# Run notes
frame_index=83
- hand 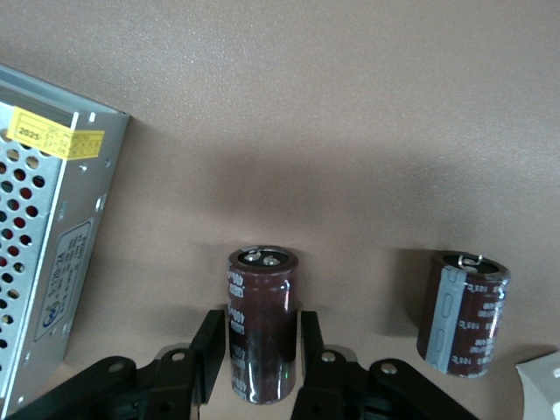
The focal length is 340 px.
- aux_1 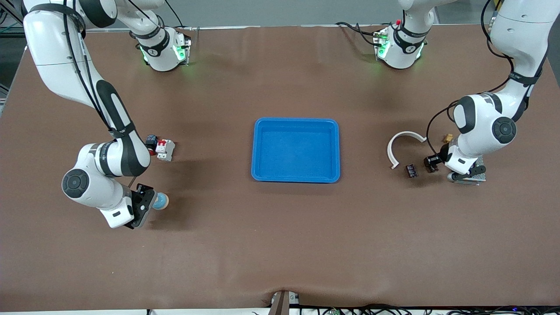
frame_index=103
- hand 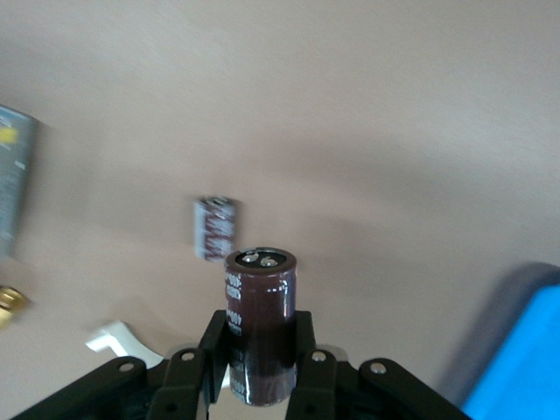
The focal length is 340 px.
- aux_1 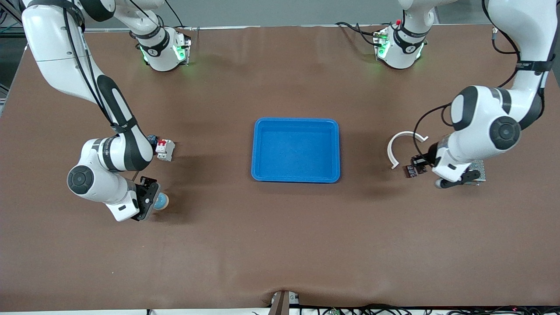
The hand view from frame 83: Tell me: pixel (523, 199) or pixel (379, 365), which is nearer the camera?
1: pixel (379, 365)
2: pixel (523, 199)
1: pixel (379, 365)
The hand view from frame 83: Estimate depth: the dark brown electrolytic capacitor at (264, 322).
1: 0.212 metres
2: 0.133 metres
2: 0.133 metres
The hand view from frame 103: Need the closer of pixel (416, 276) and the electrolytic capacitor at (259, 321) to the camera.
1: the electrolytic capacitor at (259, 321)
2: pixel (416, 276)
1: the electrolytic capacitor at (259, 321)
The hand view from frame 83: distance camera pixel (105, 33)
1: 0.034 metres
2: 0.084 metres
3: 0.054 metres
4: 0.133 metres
4: 0.133 metres
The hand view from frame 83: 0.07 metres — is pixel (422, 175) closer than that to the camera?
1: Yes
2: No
2: No
